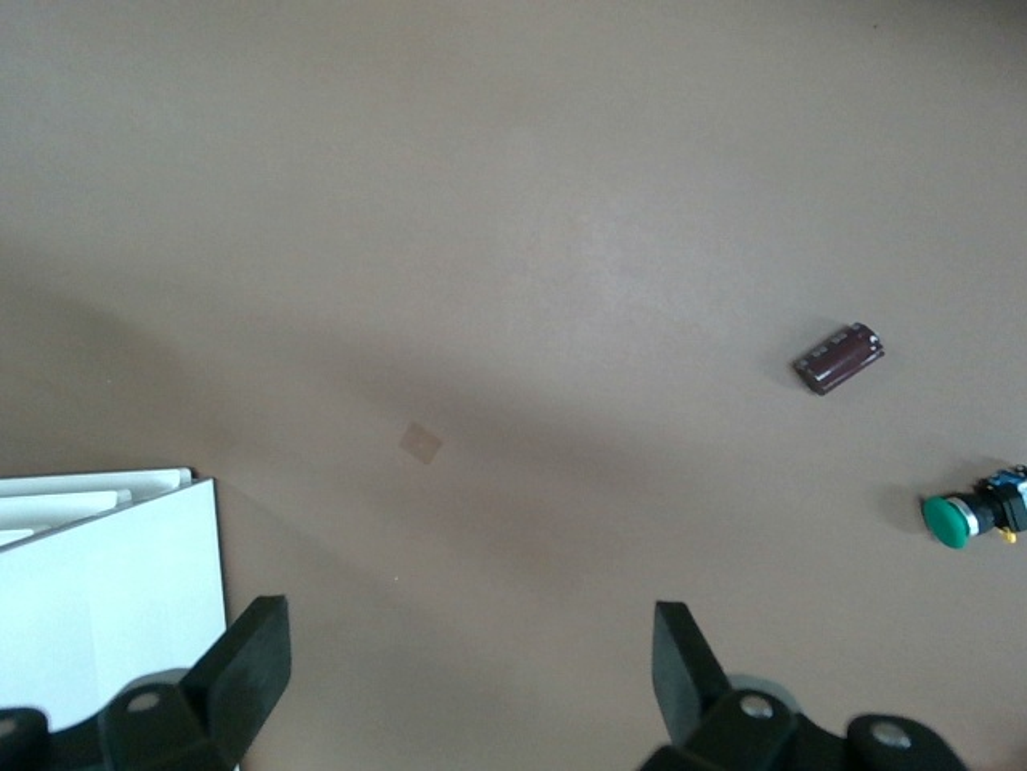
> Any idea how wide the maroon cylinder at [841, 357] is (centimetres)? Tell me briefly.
Side to side, the width of the maroon cylinder at [841, 357] is about 3 cm.
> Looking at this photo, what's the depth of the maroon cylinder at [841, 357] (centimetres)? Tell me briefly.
The maroon cylinder at [841, 357] lies at roughly 43 cm from the camera.
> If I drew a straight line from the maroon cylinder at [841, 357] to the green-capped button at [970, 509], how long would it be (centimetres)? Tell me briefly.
distance from the maroon cylinder at [841, 357] to the green-capped button at [970, 509] is roughly 14 cm
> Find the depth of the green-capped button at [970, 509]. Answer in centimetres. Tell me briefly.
From the viewpoint of this photo, the green-capped button at [970, 509] is 43 cm away.
